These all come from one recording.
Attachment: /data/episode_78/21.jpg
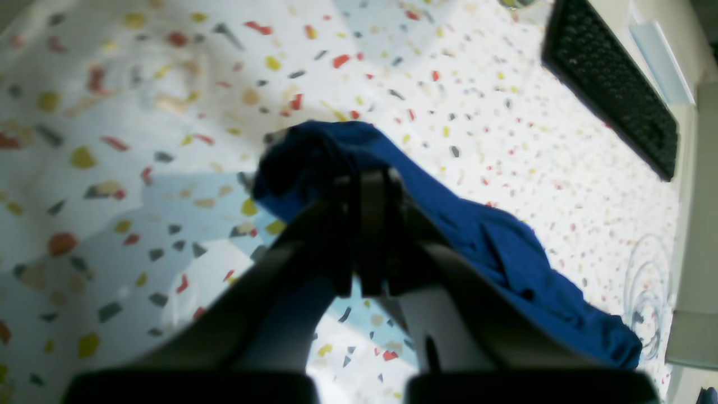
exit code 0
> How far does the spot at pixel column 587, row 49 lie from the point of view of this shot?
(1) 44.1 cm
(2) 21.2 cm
(1) 44.1 cm
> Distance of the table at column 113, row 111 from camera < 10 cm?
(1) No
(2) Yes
(1) No
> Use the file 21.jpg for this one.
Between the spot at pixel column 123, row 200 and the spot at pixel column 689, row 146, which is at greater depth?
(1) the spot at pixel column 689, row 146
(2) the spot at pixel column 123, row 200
(1) the spot at pixel column 689, row 146
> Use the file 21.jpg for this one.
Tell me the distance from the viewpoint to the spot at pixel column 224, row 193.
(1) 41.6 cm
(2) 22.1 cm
(2) 22.1 cm
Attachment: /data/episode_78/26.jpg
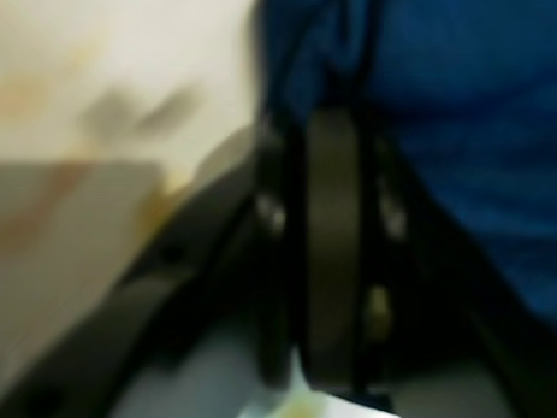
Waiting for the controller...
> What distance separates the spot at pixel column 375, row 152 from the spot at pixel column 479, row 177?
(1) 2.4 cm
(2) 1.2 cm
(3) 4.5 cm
(1) 2.4 cm
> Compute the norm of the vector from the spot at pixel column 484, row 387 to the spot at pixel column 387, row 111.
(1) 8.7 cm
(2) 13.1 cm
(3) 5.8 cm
(3) 5.8 cm
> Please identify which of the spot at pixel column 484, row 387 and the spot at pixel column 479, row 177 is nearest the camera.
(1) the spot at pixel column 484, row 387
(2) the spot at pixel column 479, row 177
(1) the spot at pixel column 484, row 387
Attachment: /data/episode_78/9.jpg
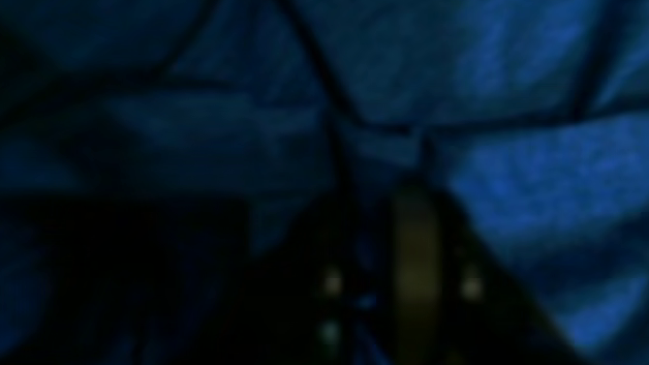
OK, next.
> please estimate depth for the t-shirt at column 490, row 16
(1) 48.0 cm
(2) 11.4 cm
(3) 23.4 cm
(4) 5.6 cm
(2) 11.4 cm
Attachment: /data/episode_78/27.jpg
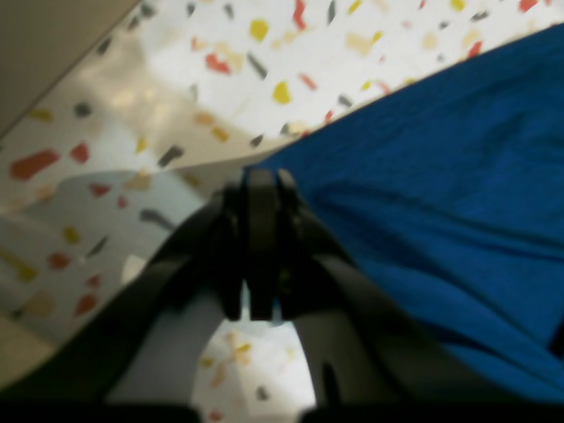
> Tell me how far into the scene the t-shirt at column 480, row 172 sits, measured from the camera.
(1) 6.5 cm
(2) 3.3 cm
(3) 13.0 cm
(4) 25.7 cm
(4) 25.7 cm
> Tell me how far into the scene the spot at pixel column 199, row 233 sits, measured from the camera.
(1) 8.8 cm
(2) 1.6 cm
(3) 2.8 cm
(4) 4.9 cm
(1) 8.8 cm
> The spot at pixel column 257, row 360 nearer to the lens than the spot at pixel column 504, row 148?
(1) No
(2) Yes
(2) Yes
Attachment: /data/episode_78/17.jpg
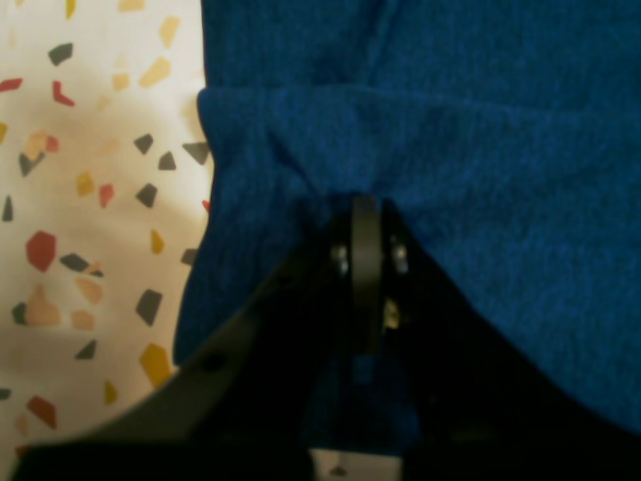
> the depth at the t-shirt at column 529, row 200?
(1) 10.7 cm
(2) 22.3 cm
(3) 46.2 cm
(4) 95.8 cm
(1) 10.7 cm
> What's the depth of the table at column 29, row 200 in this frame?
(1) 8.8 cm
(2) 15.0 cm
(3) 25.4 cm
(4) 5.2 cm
(2) 15.0 cm
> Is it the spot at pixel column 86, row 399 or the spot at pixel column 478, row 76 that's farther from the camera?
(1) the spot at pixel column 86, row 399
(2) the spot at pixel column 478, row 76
(1) the spot at pixel column 86, row 399
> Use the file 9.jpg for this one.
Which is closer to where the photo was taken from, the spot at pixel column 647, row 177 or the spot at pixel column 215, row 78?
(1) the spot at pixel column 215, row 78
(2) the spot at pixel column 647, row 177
(1) the spot at pixel column 215, row 78
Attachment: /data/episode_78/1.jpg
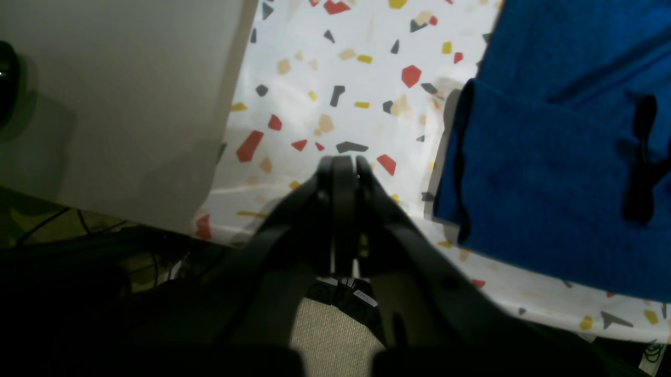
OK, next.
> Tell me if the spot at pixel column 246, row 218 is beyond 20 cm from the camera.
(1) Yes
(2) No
(2) No
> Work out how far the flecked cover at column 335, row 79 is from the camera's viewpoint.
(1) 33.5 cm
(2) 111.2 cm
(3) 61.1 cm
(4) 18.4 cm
(4) 18.4 cm
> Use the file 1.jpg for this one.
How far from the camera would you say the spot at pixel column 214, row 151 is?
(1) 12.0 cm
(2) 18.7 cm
(2) 18.7 cm
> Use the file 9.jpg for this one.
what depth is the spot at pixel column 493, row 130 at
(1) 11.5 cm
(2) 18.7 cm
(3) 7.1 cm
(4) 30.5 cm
(1) 11.5 cm
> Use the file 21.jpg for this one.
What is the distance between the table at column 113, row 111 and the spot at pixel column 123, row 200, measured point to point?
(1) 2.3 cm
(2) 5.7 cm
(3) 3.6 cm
(2) 5.7 cm
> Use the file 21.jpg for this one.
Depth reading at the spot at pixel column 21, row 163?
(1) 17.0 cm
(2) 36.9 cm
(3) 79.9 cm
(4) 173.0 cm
(1) 17.0 cm
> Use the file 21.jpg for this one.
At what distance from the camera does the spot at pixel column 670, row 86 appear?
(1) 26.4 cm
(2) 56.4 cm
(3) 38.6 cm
(2) 56.4 cm
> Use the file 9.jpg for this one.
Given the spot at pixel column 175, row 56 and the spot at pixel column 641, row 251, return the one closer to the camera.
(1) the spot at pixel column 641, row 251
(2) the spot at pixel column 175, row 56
(2) the spot at pixel column 175, row 56
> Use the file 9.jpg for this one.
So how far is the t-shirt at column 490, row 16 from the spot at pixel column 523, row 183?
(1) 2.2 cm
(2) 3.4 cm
(2) 3.4 cm
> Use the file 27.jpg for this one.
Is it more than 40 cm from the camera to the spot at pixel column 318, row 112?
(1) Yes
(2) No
(2) No
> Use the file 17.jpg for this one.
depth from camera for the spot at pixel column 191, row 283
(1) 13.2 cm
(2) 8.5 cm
(1) 13.2 cm
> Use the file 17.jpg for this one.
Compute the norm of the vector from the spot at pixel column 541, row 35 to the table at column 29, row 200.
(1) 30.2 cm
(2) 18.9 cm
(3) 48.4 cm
(2) 18.9 cm
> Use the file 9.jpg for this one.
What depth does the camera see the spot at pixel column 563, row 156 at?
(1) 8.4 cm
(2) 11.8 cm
(2) 11.8 cm
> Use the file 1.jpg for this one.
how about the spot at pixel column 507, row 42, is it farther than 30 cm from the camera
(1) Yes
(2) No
(2) No
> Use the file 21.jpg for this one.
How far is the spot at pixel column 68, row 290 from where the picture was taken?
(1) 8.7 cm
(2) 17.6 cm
(2) 17.6 cm
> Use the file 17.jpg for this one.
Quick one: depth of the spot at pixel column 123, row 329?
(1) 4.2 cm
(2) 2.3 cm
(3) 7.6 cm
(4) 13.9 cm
(4) 13.9 cm
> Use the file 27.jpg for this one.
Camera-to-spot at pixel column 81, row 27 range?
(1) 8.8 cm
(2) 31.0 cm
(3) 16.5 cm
(3) 16.5 cm
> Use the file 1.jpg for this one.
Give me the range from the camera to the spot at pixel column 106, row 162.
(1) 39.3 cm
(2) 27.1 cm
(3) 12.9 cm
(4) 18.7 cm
(4) 18.7 cm
